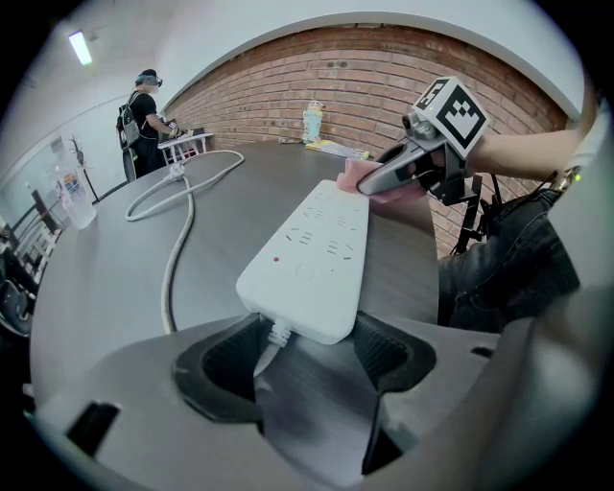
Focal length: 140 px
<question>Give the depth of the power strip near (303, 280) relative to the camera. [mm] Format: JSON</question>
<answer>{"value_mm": 99}</answer>
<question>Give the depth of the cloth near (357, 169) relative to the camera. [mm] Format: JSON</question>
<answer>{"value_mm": 187}</answer>
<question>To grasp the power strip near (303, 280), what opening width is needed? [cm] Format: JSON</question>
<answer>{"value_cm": 8.2}</answer>
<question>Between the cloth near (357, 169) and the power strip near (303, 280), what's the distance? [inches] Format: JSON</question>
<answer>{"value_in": 6.9}</answer>
